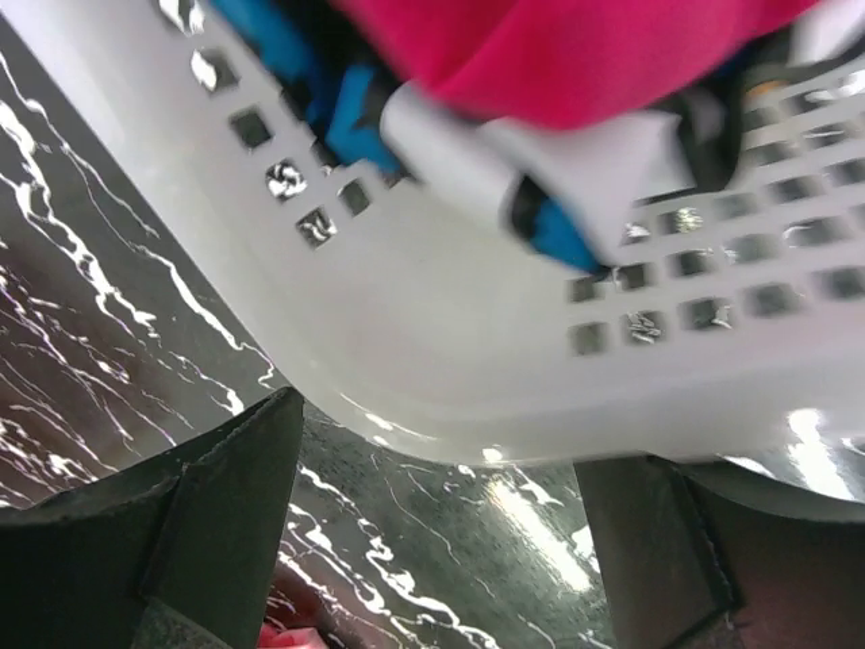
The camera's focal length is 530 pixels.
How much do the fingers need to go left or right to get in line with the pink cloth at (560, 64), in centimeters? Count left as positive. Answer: -1.7
